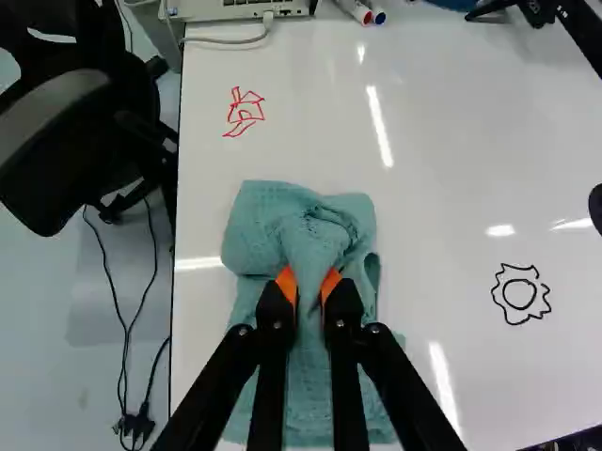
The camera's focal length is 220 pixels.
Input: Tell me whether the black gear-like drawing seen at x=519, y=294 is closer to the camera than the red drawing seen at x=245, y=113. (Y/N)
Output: Y
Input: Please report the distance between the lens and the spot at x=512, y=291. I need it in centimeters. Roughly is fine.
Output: 22 centimeters
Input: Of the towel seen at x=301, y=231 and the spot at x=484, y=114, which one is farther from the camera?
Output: the spot at x=484, y=114
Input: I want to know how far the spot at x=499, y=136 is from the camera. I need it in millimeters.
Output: 271 millimeters
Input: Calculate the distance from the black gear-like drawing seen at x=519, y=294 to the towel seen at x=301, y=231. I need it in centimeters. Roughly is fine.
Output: 22 centimeters
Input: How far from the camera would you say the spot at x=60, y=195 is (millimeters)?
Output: 517 millimeters
